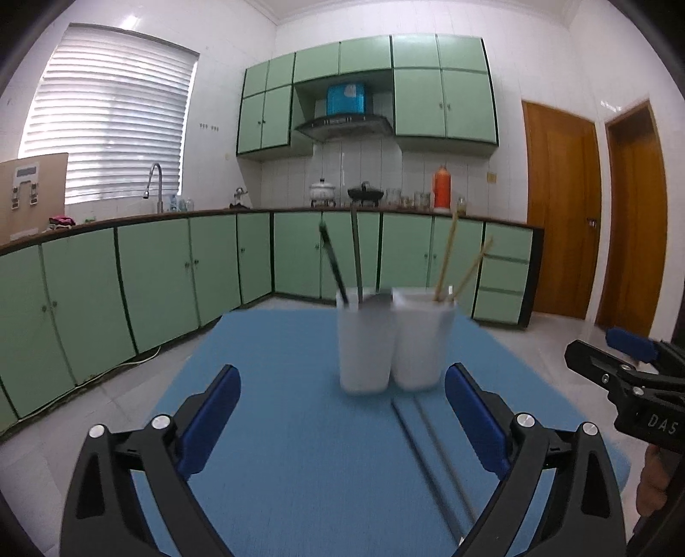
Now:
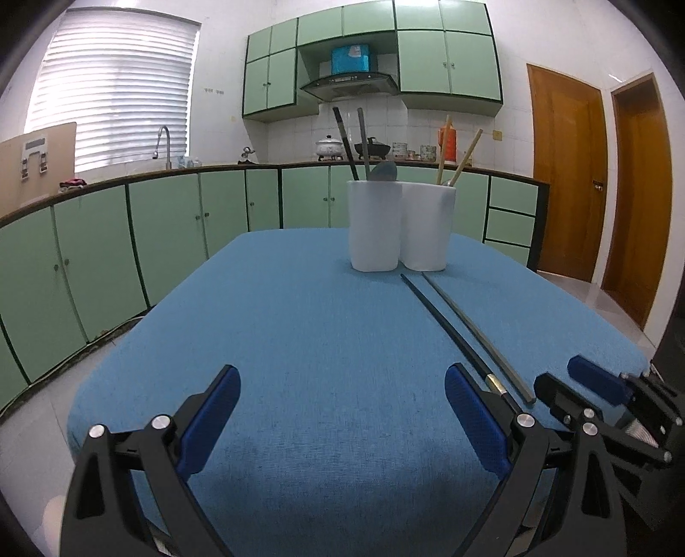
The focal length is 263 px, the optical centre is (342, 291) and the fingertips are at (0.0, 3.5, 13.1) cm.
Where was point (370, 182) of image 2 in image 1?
[362, 310]
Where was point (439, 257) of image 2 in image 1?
[434, 373]
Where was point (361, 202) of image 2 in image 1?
[352, 329]
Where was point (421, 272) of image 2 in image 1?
[412, 393]
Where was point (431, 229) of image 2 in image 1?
[427, 349]
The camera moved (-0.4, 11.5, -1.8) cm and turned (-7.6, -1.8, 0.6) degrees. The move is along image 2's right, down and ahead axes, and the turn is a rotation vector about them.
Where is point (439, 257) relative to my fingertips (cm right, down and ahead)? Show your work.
In image 1: (434, 373)
Lens distortion: too large to triangulate
Depth by eye ≈ 34.9 cm
Right of the camera ≈ 13.6 cm
Down from the camera ≈ -4.8 cm
Offset = (right, down, depth) - fingertips = (13.6, -4.8, 34.9) - (0.0, 3.5, 13.1) = (13.6, -8.3, 21.8) cm
Is that point where the fingertips would close? no
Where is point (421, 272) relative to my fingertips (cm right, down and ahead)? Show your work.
In image 1: (412, 393)
Lens distortion: too large to triangulate
Depth by eye ≈ 35.2 cm
Right of the camera ≈ 10.8 cm
Down from the camera ≈ -2.7 cm
Offset = (right, down, depth) - fingertips = (10.8, -2.7, 35.2) - (0.0, 3.5, 13.1) = (10.8, -6.2, 22.1) cm
Is that point where the fingertips would close? no
